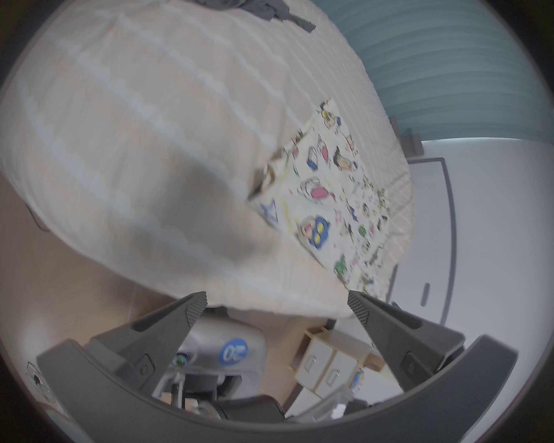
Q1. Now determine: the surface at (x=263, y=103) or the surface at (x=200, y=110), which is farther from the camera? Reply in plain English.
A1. Between the surface at (x=263, y=103) and the surface at (x=200, y=110), the greater distance from the camera belongs to the surface at (x=263, y=103).

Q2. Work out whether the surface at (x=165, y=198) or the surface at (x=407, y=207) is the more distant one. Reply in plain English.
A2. Between the surface at (x=165, y=198) and the surface at (x=407, y=207), the more distant from the lens is the surface at (x=407, y=207).

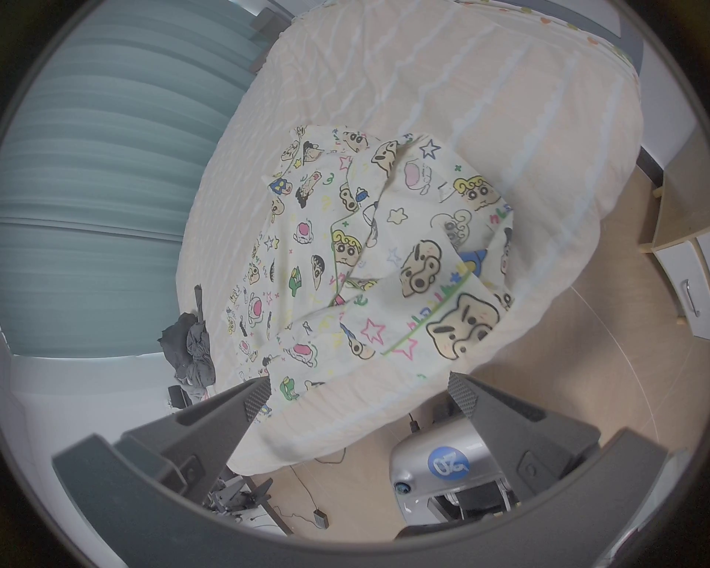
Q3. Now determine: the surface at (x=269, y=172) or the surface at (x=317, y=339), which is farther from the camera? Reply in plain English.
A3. Between the surface at (x=269, y=172) and the surface at (x=317, y=339), the greater distance from the camera belongs to the surface at (x=269, y=172).

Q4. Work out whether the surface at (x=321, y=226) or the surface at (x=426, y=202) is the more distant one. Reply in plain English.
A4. Between the surface at (x=321, y=226) and the surface at (x=426, y=202), the more distant from the lens is the surface at (x=321, y=226).

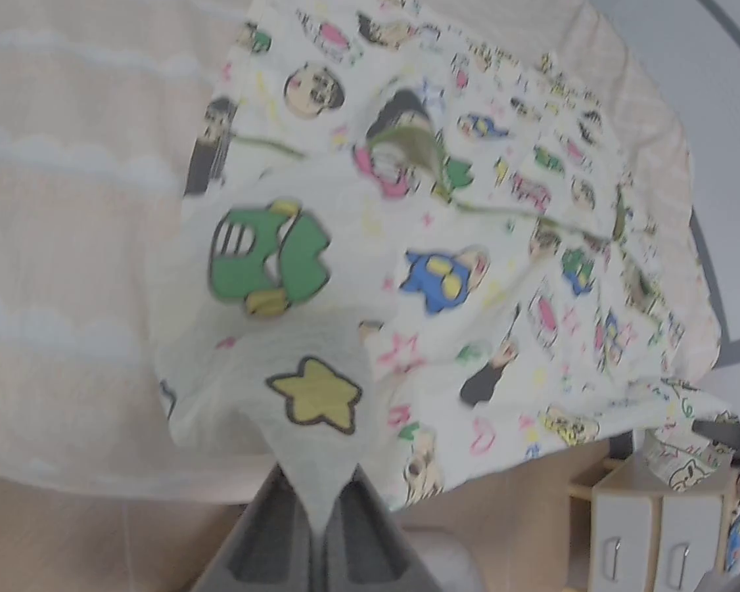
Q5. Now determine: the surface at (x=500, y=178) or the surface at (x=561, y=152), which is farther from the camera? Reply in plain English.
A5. Between the surface at (x=500, y=178) and the surface at (x=561, y=152), the greater distance from the camera belongs to the surface at (x=561, y=152).

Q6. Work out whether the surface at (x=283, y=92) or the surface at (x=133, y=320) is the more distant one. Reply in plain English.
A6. Between the surface at (x=283, y=92) and the surface at (x=133, y=320), the more distant from the lens is the surface at (x=283, y=92).

